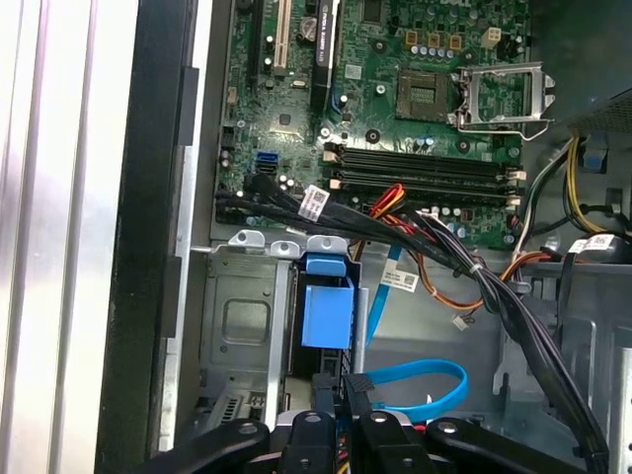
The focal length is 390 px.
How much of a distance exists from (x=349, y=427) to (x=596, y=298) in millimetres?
192

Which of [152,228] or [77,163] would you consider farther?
[77,163]

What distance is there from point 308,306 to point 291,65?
0.732ft

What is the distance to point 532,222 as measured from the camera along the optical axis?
0.320 m

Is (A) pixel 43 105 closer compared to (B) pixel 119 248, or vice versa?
(B) pixel 119 248

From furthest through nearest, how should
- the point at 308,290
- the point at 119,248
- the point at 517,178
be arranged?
the point at 517,178 > the point at 308,290 > the point at 119,248

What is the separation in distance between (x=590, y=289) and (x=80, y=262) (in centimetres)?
37.0

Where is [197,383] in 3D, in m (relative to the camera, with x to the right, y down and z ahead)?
(-0.089, 0.110, 0.301)

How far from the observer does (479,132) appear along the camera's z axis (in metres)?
0.322

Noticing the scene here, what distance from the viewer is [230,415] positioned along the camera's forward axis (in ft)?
0.902

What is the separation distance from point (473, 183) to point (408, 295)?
106mm

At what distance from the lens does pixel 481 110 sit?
32.3 centimetres

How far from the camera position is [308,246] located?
0.170 metres

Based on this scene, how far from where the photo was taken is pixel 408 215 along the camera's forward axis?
272mm

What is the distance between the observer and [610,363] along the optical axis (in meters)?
0.218

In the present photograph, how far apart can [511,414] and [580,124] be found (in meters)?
0.232

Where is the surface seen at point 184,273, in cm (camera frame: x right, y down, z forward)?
(-5.2, 1.3, 15.7)

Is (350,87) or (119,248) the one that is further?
(350,87)

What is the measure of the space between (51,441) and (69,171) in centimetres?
22.1

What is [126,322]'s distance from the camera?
0.484ft

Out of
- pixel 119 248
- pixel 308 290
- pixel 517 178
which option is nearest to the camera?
pixel 119 248

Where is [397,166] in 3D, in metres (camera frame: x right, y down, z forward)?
(0.066, -0.059, 0.308)

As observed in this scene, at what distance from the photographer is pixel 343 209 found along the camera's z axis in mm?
237
